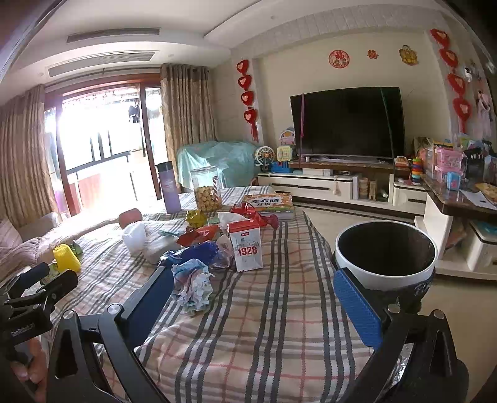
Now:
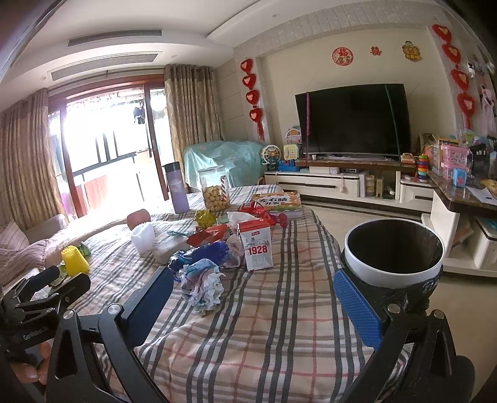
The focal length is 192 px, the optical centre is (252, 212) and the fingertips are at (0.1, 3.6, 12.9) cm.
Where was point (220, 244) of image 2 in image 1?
[210, 244]
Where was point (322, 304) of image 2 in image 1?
[311, 306]
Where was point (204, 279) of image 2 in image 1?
[193, 279]
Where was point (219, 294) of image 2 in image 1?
[208, 295]
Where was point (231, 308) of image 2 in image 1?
[220, 308]
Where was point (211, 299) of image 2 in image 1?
[199, 299]
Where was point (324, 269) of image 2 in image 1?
[314, 271]
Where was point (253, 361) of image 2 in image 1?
[241, 363]
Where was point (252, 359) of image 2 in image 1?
[240, 360]
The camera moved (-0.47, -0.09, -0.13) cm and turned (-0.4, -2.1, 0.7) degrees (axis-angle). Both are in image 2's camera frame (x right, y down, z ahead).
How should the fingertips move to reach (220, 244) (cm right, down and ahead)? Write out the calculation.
Same point in image 1: (210, 244)
Lens distortion: small
With the camera's turn undone = (210, 244) rotated by (0.4, 2.1, -0.7) degrees = (218, 243)
Parallax in x = 218 − 220 = -2 px, too small to triangulate
Depth ≈ 30.7 cm
Right of the camera = (x − centre x) × depth ÷ focal length = (220 − 252) × 30.7 ÷ 192 = -5.1 cm
Down from the camera = (y − centre y) × depth ÷ focal length = (244 − 212) × 30.7 ÷ 192 = 5.1 cm
Offset = (right, down, depth) − fingertips = (-5.1, 5.1, 30.7) − (0.1, 3.6, 12.9) = (-5.2, 1.5, 17.8) cm
Would closing now pinch that exact spot? no
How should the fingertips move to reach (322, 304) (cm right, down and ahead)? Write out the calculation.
Same point in image 1: (311, 306)
Lens distortion: too large to triangulate
Depth ≈ 22.0 cm
Right of the camera ≈ 9.2 cm
Down from the camera ≈ 12.2 cm
Offset = (right, down, depth) − fingertips = (9.2, 12.2, 22.0) − (0.1, 3.6, 12.9) = (9.1, 8.6, 9.1) cm
Would closing now pinch that exact spot? no
